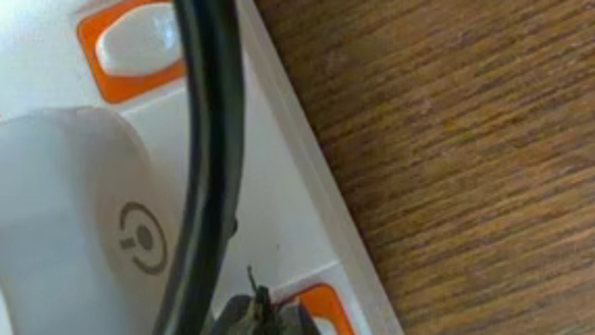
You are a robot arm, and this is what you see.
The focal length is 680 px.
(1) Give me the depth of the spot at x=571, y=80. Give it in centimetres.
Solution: 11.4
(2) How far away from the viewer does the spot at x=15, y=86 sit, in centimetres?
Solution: 11.4
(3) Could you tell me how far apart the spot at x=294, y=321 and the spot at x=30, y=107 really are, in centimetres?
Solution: 6.0
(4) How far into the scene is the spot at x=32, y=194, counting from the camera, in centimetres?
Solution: 7.9
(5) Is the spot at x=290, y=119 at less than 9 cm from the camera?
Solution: No.
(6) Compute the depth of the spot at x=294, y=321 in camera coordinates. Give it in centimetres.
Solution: 8.6
